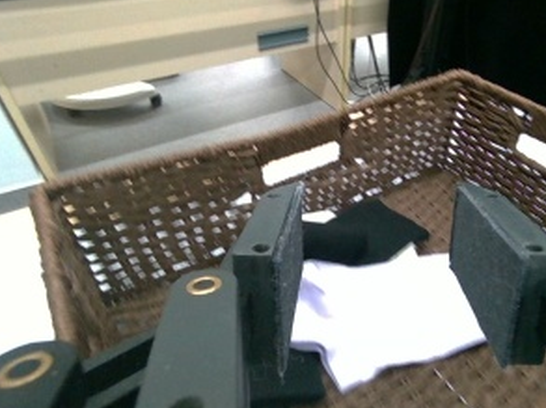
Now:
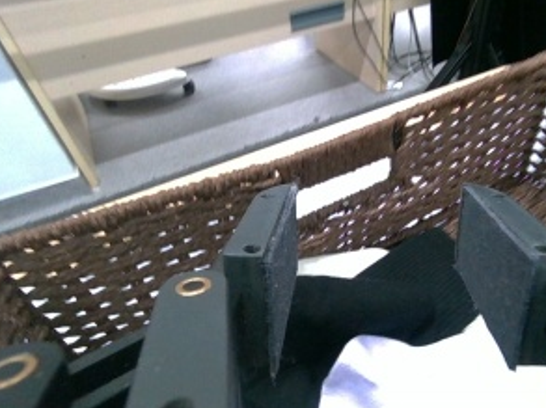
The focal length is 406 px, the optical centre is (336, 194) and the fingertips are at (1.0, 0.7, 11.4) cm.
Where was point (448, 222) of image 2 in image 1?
[384, 198]
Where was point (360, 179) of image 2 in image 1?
[316, 157]
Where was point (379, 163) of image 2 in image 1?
[329, 145]
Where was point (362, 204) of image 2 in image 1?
[317, 177]
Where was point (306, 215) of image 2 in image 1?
[277, 183]
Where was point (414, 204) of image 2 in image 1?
[358, 180]
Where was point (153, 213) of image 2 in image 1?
[166, 169]
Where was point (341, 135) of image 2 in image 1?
[302, 121]
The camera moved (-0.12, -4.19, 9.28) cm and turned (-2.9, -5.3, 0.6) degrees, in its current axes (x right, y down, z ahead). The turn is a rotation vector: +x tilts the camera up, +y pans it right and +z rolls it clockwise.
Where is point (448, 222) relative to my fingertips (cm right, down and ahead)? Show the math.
In image 1: (384, 198)
Lens distortion: small
Corrected for the turn = (384, 198) rotated by (2.9, 5.3, -0.6) degrees = (423, 177)
Parallax in y = 177 − 222 = -45 px
Pixels from centre = 177 − 194 = -17 px
Depth = (focal length × move down − pixels from centre × move ahead) ÷ parallax = (406 × (-4.19) − (-17) × 9.28) ÷ (-45) = (-1701.14 − (-157.76)) ÷ (-45) = -1543.38 ÷ (-45) = 34.3 cm
Right of the camera = (x − centre x) × depth ÷ focal length = (448 − 336) × 34.3 ÷ 406 = 9.5 cm
Down from the camera = (y − centre y) × depth ÷ focal length = (222 − 194) × 34.3 ÷ 406 = 2.4 cm
From the fingertips = (right, down, depth) − fingertips = (9.5, 2.4, 34.3) − (1.0, 0.7, 11.4) = (8.5, 1.7, 22.9) cm
Between the fingers? no
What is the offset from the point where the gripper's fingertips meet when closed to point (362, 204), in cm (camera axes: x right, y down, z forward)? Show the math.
In image 1: (317, 177)
Lens distortion: small
Corrected for the turn = (317, 177) rotated by (2.9, 5.3, -0.6) degrees = (354, 156)
Parallax in y = 156 − 204 = -48 px
Pixels from centre = 156 − 194 = -38 px
Depth = (focal length × move down − pixels from centre × move ahead) ÷ parallax = (406 × (-4.19) − (-38) × 9.28) ÷ (-48) = (-1701.14 − (-352.64)) ÷ (-48) = -1348.5 ÷ (-48) = 28.1 cm
Right of the camera = (x − centre x) × depth ÷ focal length = (362 − 336) × 28.1 ÷ 406 = 1.8 cm
Down from the camera = (y − centre y) × depth ÷ focal length = (204 − 194) × 28.1 ÷ 406 = 0.7 cm
From the fingertips = (right, down, depth) − fingertips = (1.8, 0.7, 28.1) − (1.0, 0.7, 11.4) = (0.8, 0.0, 16.7) cm
Between the fingers? no
